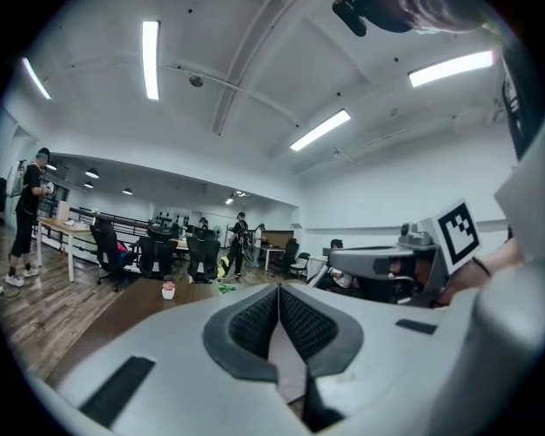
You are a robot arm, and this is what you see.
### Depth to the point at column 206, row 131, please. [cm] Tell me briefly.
The camera is 267 cm from the point at column 206, row 131.

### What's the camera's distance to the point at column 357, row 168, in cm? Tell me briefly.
Looks like 263 cm.

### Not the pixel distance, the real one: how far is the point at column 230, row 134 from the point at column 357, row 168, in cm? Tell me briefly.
Approximately 317 cm.

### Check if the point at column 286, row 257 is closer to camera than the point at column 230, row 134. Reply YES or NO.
NO

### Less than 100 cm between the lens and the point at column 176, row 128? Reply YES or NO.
NO

